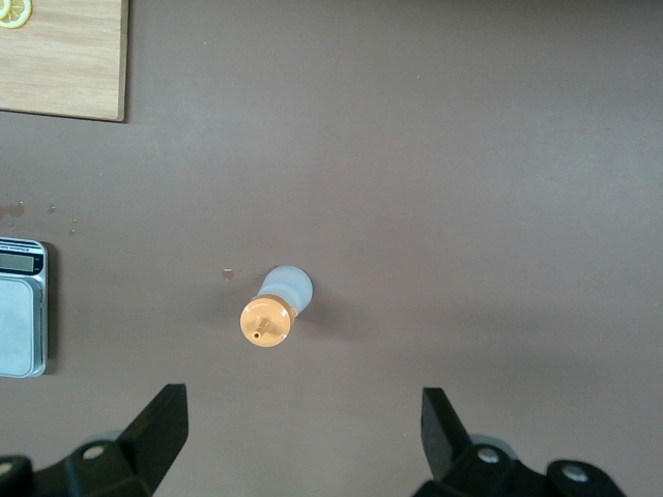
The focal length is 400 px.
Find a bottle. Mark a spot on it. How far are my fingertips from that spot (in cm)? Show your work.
Where the fingertips would meet: at (307, 396), depth ~ 16.4 cm
Bottle: at (284, 295), depth ~ 45.1 cm
Ahead = object depth - fingertip depth = 45.1 - 16.4 = 28.7 cm
Right of the fingertips ~ -4.5 cm
Down from the fingertips ~ -0.9 cm
Total distance = sqrt(ahead**2 + right**2 + down**2) = sqrt(28.7**2 + (-4.5)**2 + (-0.9)**2) = 29.1 cm
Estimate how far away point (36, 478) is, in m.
0.10
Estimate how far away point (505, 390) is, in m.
0.58
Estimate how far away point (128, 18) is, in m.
0.53
